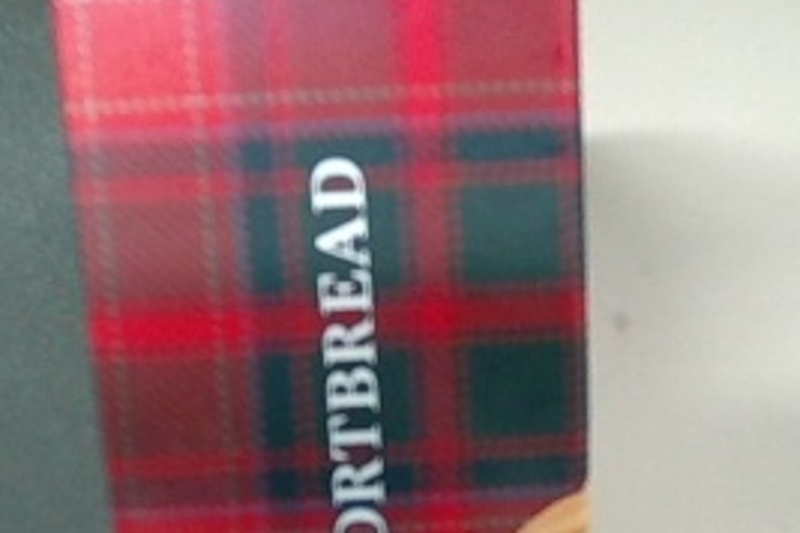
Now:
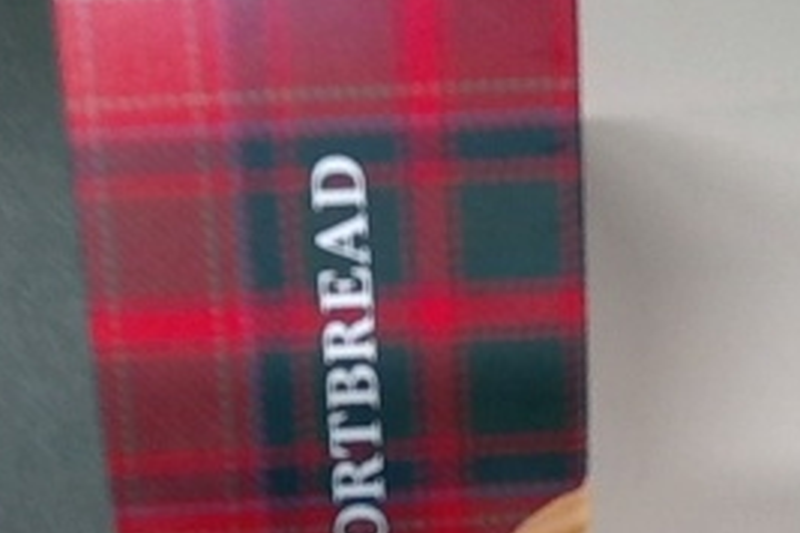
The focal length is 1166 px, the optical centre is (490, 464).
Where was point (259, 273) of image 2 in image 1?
moved
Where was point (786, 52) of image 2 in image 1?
out of view
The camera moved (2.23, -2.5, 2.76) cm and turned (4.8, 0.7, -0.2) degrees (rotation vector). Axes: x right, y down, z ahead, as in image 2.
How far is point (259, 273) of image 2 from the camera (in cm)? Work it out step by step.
Match in image 1: it moved, so can't triangulate
Depth by eye ≈ 9.2 cm
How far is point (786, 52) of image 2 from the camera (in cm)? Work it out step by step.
Match in image 1: out of view, so can't triangulate
Depth by eye ≈ 22.7 cm
